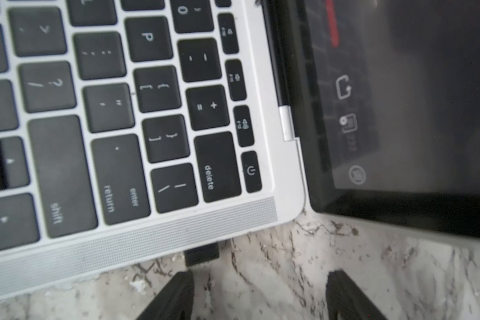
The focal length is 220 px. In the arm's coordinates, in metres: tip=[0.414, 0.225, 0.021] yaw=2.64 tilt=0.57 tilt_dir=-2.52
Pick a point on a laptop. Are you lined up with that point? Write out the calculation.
Laptop: pixel (161, 102)
Going straight down, the gripper lands at: (259, 277)
Offset right in the image ≈ -0.044 m
Offset up in the image ≈ 0.072 m
Image right, in the arm's axes = (cos(yaw), sin(yaw)) = (cos(2.64), sin(2.64)) = (-0.877, 0.481)
Image up, in the arm's axes = (-sin(yaw), cos(yaw)) = (-0.481, -0.877)
Move = offset right × image right + offset up × image up = -0.044 × (-0.877, 0.481) + 0.072 × (-0.481, -0.877) = (0.004, -0.084) m
Goal = tip + move = (0.414, 0.225) + (0.004, -0.084) = (0.418, 0.141) m
Length of the move = √(0.004² + (-0.084)²) = 0.084 m
Lined up (within 0.02 m)? 0.084 ≥ 0.02, so no
